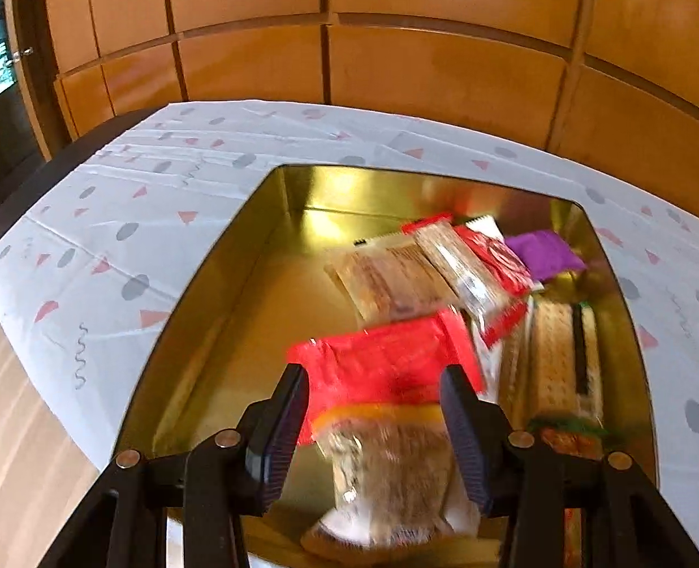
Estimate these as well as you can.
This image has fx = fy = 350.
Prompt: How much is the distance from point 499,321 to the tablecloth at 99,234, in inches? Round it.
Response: 17

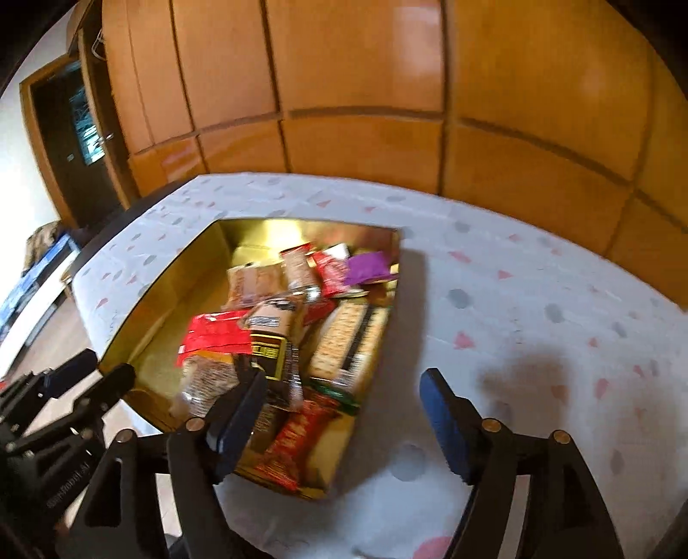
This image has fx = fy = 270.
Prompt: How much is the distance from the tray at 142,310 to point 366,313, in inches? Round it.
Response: 10

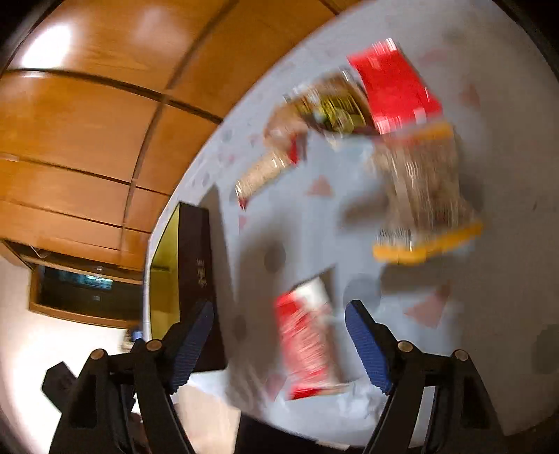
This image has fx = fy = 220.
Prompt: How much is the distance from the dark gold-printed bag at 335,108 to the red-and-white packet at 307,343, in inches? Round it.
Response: 8

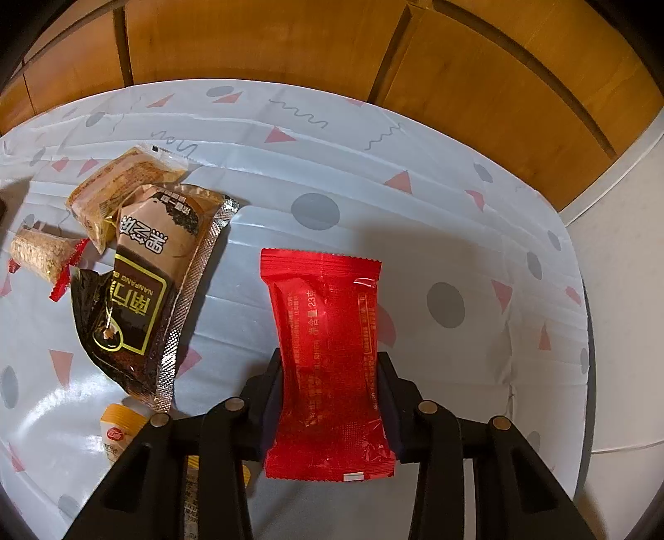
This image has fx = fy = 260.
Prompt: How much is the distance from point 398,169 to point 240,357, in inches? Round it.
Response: 7

